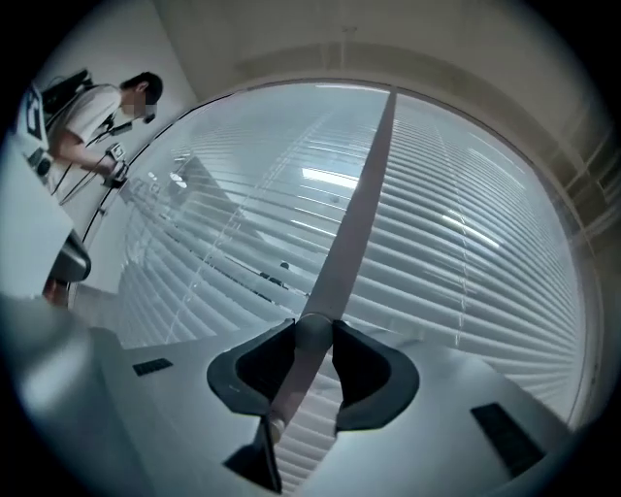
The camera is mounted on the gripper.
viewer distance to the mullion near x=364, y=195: 15 centimetres
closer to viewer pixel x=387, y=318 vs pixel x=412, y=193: pixel x=387, y=318
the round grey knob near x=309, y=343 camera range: 11 centimetres
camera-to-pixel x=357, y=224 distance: 14 centimetres
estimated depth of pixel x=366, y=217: 14 centimetres
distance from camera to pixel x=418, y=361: 11 centimetres
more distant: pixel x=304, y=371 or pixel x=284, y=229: pixel x=284, y=229
